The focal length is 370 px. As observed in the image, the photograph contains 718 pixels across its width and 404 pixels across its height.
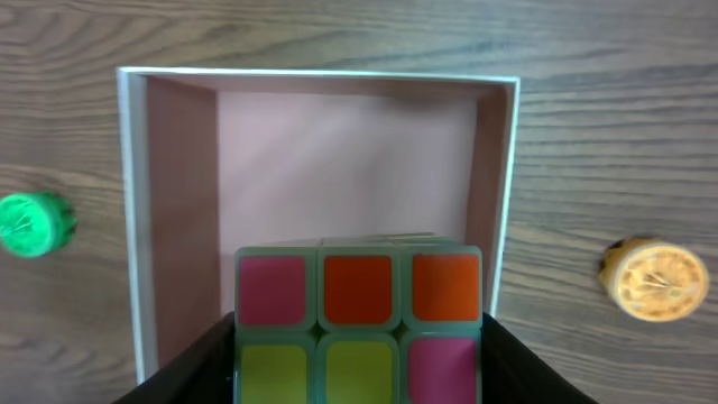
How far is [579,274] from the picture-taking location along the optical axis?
25.3 centimetres

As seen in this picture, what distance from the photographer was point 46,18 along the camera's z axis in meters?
0.282

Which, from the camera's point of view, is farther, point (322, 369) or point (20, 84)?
point (20, 84)

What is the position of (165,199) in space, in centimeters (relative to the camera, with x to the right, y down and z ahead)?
(-11.4, -0.1, 21.7)

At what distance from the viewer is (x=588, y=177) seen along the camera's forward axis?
24.2 centimetres

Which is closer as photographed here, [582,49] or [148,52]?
[582,49]

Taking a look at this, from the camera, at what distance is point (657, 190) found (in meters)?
0.237

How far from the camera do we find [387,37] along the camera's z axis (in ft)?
0.809

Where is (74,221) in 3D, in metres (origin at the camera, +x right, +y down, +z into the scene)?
(-0.239, 0.018, 0.307)

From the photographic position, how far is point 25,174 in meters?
0.307

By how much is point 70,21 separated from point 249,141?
0.171 metres

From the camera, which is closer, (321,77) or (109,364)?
(321,77)

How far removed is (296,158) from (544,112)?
0.174m

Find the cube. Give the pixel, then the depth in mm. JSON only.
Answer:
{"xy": [359, 326], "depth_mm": 79}

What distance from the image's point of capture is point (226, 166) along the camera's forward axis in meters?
0.279

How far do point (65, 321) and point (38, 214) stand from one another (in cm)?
10.9

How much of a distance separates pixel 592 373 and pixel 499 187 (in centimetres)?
19.1

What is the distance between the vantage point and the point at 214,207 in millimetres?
280
